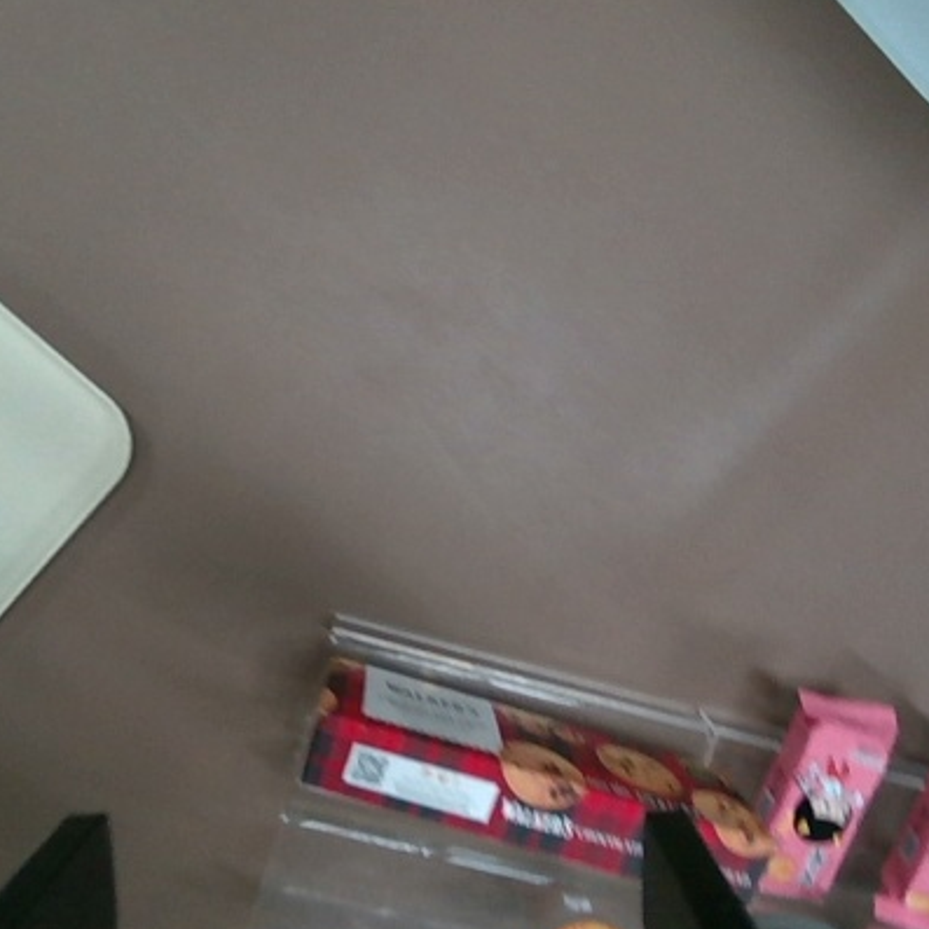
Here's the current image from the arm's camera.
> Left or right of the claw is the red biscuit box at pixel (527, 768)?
right
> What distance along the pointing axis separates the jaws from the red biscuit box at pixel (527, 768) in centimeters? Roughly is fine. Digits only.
27
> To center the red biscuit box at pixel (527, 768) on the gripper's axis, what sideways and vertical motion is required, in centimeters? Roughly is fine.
right by 5 / down by 11
